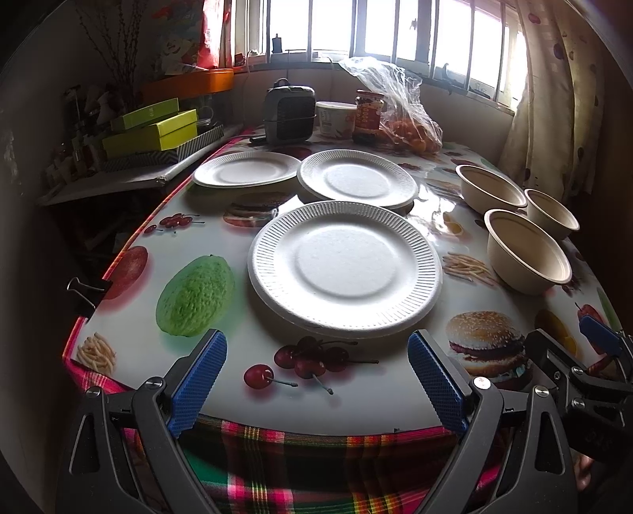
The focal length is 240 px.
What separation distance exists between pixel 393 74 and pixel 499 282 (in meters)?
0.589

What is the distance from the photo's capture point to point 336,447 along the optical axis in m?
0.114

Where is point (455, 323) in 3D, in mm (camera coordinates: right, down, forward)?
(116, 48, 172)

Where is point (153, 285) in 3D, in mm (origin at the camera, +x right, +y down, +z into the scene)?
(-154, 19, 196)

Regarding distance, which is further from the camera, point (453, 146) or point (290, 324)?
point (453, 146)

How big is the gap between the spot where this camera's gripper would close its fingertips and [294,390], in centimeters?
4.5

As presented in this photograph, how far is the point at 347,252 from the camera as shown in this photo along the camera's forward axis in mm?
231

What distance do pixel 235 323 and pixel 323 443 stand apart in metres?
0.106

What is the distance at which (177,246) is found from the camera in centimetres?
23.6

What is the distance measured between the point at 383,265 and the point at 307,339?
0.102 metres

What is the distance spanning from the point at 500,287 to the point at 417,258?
4.06 inches

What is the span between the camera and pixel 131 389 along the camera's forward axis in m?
0.122

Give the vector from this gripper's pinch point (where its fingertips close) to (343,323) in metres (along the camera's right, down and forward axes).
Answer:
(0.020, 0.005, 0.032)

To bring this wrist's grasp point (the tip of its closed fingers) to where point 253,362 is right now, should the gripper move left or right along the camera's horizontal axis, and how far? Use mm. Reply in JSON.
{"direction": "left", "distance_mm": 41}

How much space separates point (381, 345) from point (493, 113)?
976 mm

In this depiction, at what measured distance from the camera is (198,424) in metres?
0.117

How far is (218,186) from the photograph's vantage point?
0.944 feet

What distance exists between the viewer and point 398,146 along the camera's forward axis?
0.518 m

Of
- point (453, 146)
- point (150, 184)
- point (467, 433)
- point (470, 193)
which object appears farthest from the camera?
point (453, 146)

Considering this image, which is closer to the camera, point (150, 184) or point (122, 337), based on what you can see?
point (122, 337)

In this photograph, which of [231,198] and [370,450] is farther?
[231,198]

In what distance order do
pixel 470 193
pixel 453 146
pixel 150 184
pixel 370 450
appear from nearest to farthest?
1. pixel 370 450
2. pixel 470 193
3. pixel 150 184
4. pixel 453 146

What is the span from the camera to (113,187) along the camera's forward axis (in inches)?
16.03

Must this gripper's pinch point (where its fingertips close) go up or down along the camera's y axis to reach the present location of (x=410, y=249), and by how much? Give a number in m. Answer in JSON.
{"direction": "up", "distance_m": 0.051}

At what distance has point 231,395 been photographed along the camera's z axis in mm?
132

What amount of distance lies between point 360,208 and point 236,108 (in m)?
0.733

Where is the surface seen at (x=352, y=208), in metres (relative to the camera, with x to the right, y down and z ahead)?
(0.043, -0.066, 0.272)
